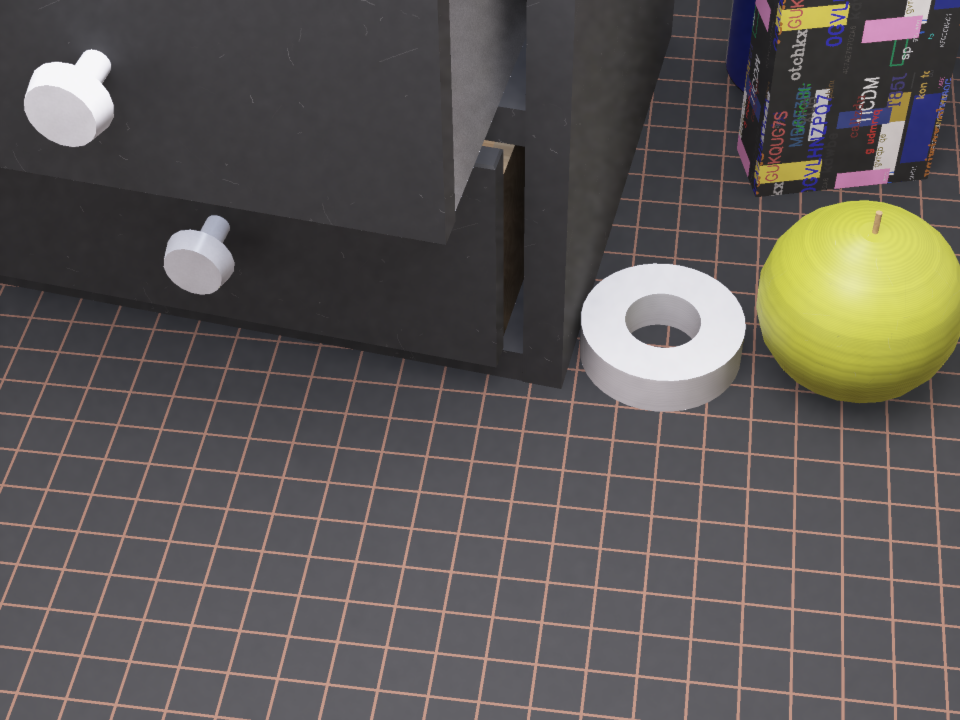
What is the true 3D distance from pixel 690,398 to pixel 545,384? 6.1 cm
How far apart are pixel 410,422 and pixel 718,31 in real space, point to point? 30.8 cm
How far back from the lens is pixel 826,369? 67.3 cm
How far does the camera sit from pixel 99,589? 65.1 cm
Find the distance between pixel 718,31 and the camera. 88.7 cm
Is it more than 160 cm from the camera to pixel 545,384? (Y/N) N
